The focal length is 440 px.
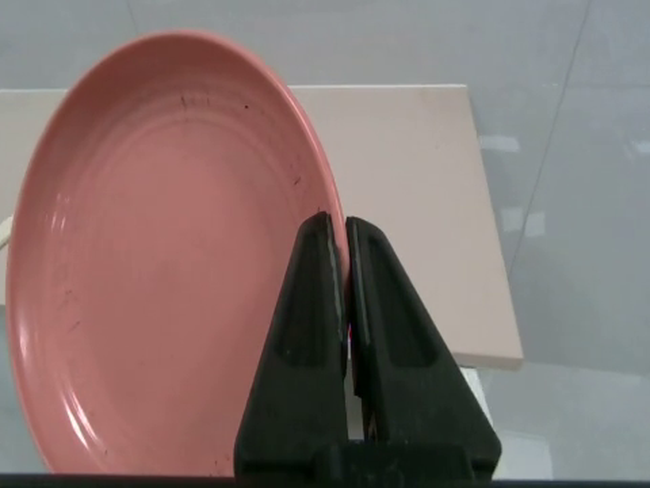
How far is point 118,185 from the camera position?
215 millimetres

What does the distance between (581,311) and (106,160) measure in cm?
104.2

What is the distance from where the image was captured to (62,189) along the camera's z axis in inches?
8.82

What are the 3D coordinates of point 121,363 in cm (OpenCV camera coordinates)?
(-10.0, 5.9, 21.1)

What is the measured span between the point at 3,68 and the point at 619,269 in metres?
1.304

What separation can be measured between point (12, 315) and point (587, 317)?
1085mm

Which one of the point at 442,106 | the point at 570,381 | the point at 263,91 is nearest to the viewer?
the point at 263,91

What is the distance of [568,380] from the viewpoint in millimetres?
1049

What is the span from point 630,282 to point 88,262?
3.344 ft

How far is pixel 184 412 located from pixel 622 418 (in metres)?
1.103

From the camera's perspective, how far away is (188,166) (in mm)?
195

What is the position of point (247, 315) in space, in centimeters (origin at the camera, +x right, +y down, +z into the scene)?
(-3.2, 2.9, 17.7)

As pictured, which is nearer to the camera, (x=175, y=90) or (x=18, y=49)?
(x=175, y=90)

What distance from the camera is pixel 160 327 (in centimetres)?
20.0

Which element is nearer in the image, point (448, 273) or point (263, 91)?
point (263, 91)

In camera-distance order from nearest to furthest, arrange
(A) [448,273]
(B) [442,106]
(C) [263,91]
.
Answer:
(C) [263,91] → (A) [448,273] → (B) [442,106]

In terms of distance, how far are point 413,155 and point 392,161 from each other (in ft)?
0.110

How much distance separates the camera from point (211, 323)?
7.34 inches

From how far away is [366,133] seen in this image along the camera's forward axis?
0.638 meters

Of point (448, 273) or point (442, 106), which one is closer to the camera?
point (448, 273)

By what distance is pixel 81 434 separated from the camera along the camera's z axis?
208 mm

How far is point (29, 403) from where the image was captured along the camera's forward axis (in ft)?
0.693

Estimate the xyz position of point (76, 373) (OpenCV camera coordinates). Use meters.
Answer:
(-0.129, 0.067, 0.221)
